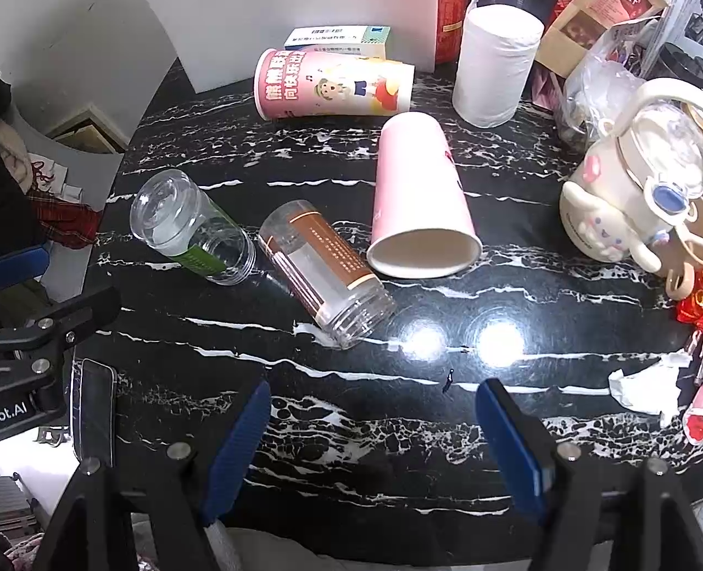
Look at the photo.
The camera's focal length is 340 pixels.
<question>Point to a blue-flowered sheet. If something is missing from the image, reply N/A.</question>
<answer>N/A</answer>
<question>In this picture, how far from the camera is point (267, 14)?</question>
<answer>31.3 centimetres.</answer>
<question>Locate a brown label and estimate the distance from the camera (cm). If something is missing from the image, reply N/A.</question>
<answer>(330, 246), 27.0 centimetres</answer>
<question>Point to a printed pink cup. If something is missing from the image, reply N/A.</question>
<answer>(332, 83)</answer>
<question>Find a plain pink paper cup and give the pixel. If something is missing from the image, reply N/A.</question>
<answer>(419, 197)</answer>
